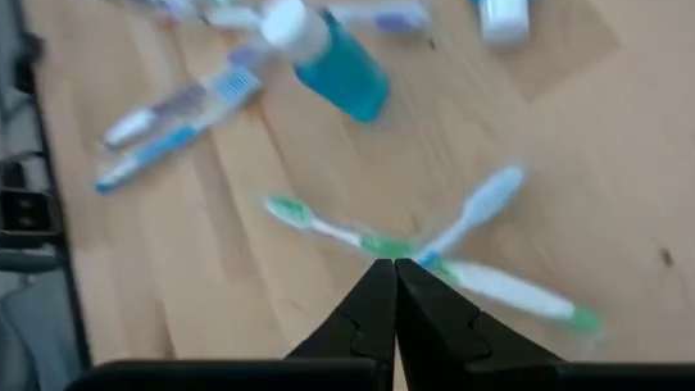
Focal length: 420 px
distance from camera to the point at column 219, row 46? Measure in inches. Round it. The point at column 219, row 46 lies at roughly 12 in from the camera.
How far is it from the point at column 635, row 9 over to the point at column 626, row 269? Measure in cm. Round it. In the real scene, the point at column 635, row 9 and the point at column 626, row 269 are separated by 12 cm, point to point.
